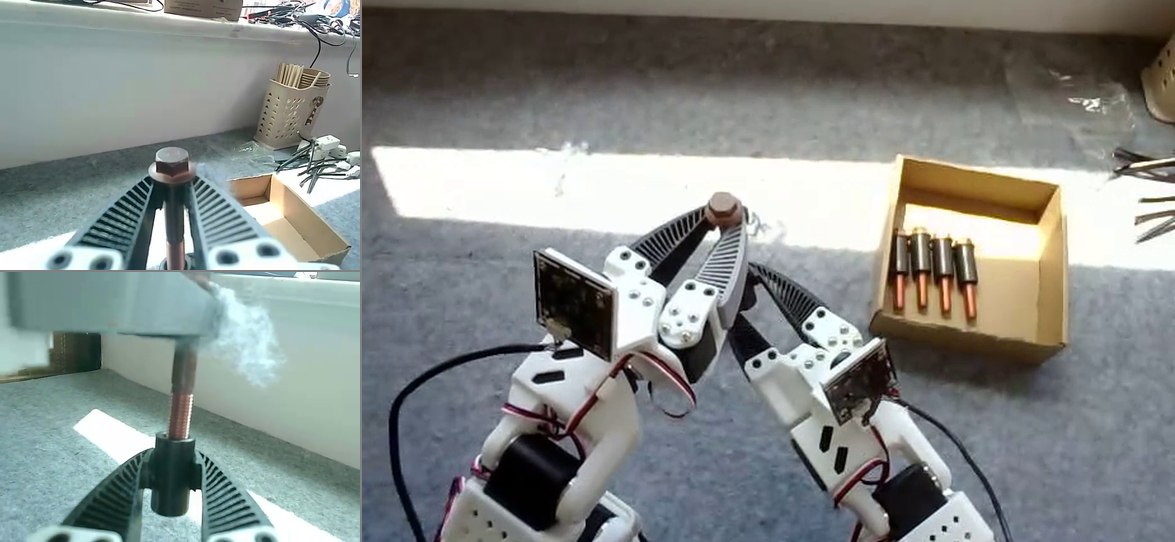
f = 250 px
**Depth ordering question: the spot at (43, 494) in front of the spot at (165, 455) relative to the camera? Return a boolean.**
False

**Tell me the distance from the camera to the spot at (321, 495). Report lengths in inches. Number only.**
13.6

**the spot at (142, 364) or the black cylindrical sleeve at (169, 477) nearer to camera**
black cylindrical sleeve at (169, 477)

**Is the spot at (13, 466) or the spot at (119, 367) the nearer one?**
spot at (13, 466)

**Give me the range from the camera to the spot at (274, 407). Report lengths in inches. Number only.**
18.8

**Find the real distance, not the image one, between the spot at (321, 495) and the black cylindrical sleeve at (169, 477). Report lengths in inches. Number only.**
12.4

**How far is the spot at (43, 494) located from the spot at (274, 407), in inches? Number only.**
15.4

